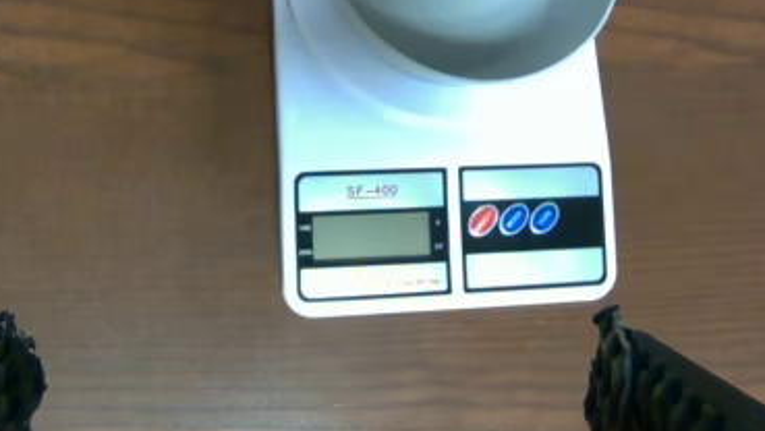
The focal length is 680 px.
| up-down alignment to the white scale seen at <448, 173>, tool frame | 7.6 centimetres down |
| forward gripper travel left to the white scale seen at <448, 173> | 19.0 centimetres |
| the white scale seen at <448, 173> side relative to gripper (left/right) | Right |
